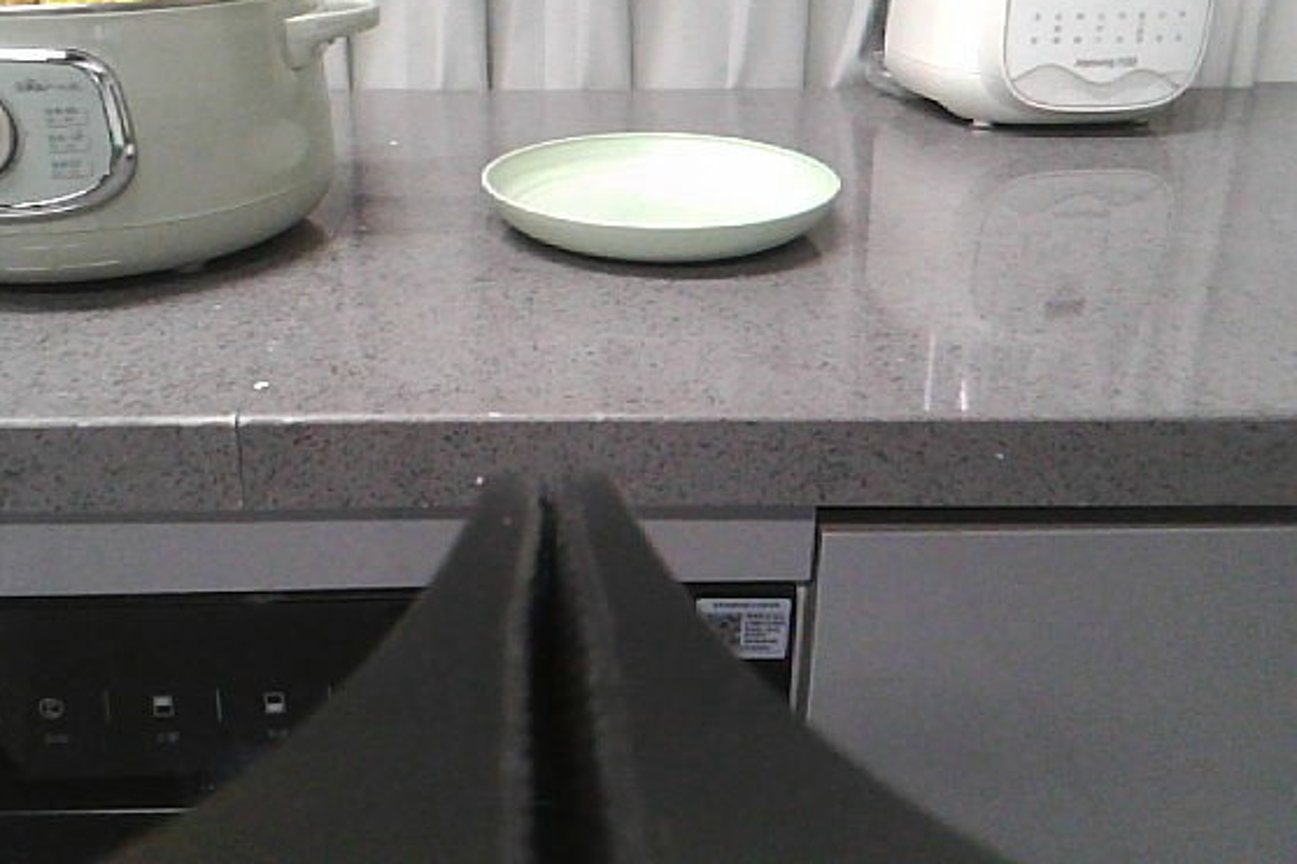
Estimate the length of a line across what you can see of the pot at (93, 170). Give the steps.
Real span ≈ 12.4 cm
Edge pixels: (92, 4), (94, 277)
Apparent span = √((94 − 92)² + (277 − 4)²) = 273 px
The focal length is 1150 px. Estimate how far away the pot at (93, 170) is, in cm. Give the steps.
Distance = focal length × real span / apparent span = 1150 × 12.4 / 273 = 52.2 cm
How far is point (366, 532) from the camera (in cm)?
46.6
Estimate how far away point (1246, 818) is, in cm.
52.1
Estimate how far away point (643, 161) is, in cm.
73.0
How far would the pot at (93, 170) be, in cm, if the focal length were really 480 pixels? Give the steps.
Distance = focal length × real span / apparent span = 480 × 12.4 / 273 = 21.8 cm
